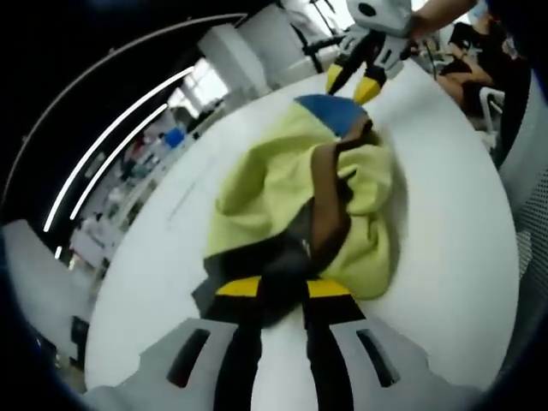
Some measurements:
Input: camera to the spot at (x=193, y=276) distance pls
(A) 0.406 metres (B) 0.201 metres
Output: B
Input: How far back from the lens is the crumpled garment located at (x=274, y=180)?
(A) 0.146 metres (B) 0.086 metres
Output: A
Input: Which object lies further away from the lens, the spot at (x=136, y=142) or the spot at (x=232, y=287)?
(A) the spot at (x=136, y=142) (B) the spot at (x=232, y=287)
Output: A
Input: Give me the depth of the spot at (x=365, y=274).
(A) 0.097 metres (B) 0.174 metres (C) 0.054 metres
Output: A
